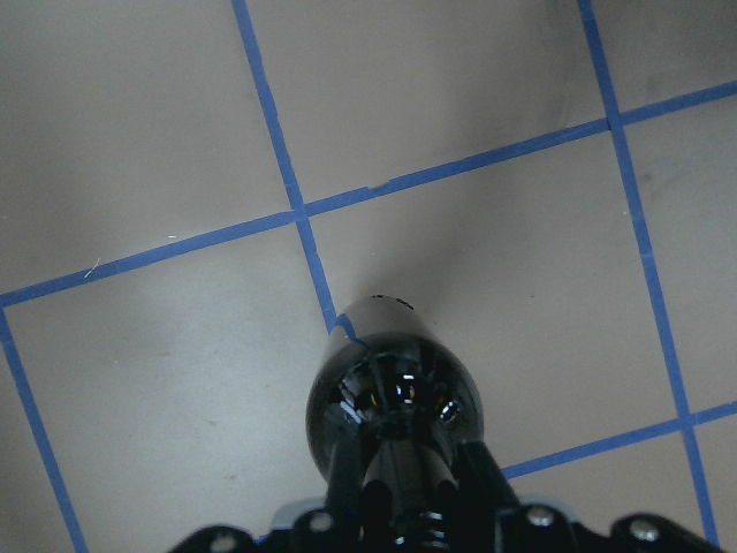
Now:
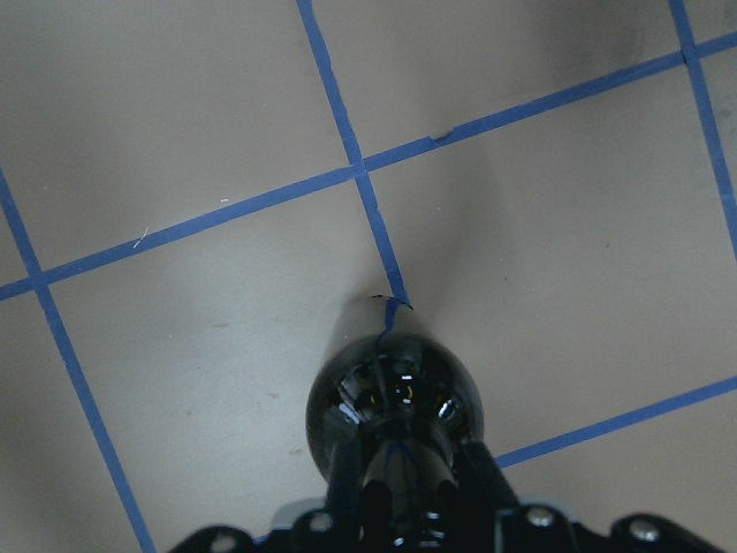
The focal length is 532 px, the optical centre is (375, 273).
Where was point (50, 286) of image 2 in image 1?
[4, 309]
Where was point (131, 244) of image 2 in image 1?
[83, 274]
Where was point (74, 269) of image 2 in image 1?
[28, 294]
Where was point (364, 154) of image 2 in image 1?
[305, 200]
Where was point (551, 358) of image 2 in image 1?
hidden
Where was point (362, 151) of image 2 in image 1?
[303, 197]
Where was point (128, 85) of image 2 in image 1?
[87, 126]
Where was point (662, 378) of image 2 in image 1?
[581, 423]
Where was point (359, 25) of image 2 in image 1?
[306, 81]
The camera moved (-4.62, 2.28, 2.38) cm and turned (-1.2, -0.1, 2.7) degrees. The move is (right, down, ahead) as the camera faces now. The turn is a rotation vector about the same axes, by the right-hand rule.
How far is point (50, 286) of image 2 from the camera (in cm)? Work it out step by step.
Same point in image 1: (4, 309)
Lens distortion: small
Without the rotation = (4, 309) rotated by (1.2, 0.1, -2.7) degrees = (8, 315)
Disparity in x = 8 - 50 = -42 px
Pixels from centre = 8 - 375 = -367 px
Depth = (focal length * move right - pixels from centre * move ahead) / disparity = (532 * (-4.62) - (-367) * 2.38) / (-42) = (-2457.84 - (-873.46)) / (-42) = -1584.38 / (-42) = 37.7 cm
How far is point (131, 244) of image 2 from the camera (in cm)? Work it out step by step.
Same point in image 1: (83, 274)
Lens distortion: small
Without the rotation = (83, 274) rotated by (1.2, 0.1, -2.7) degrees = (84, 277)
Disparity in x = 84 - 131 = -47 px
Pixels from centre = 84 - 375 = -291 px
Depth = (focal length * move right - pixels from centre * move ahead) / disparity = (532 * (-4.62) - (-291) * 2.38) / (-47) = (-2457.84 - (-692.58)) / (-47) = -1765.26 / (-47) = 37.6 cm
